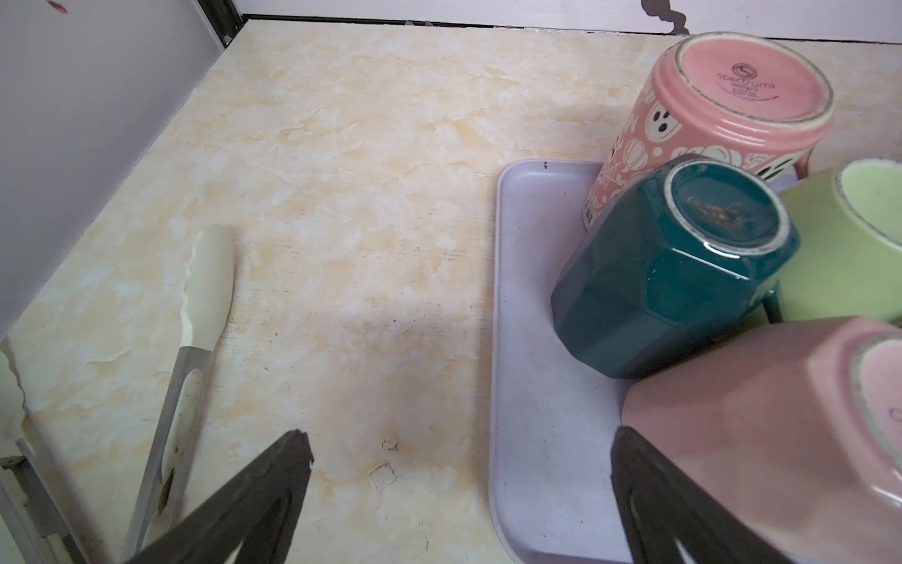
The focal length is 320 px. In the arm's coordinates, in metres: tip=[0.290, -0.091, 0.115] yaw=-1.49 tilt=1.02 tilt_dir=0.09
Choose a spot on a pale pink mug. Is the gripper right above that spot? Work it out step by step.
Pale pink mug: at (781, 440)
Going straight down, the gripper lands at: (456, 461)
Offset right in the image ≈ 0.106 m
Offset up in the image ≈ 0.002 m
Image right, in the arm's axes = (cos(yaw), sin(yaw)) = (cos(-1.49), sin(-1.49)) = (0.081, -0.997)
Image up, in the arm's axes = (-sin(yaw), cos(yaw)) = (0.997, 0.081)
Move = offset right × image right + offset up × image up = 0.106 × (0.081, -0.997) + 0.002 × (0.997, 0.081) = (0.011, -0.106) m
Target = tip + move = (0.290, -0.091) + (0.011, -0.106) = (0.301, -0.197) m
Length of the move = √(0.011² + (-0.106)²) = 0.107 m
Lined up (within 0.02 m)? 0.107 ≥ 0.02, so no
